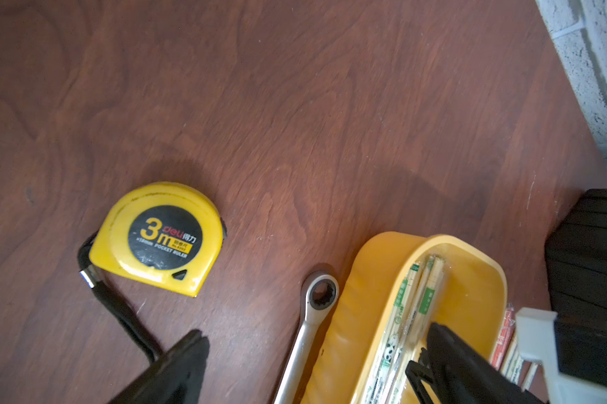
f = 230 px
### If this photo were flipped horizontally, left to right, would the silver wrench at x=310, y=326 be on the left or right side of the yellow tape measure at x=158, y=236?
left

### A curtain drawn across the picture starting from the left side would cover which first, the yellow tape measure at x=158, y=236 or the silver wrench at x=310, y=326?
the yellow tape measure

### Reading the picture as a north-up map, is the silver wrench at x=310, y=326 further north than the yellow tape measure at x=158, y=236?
no

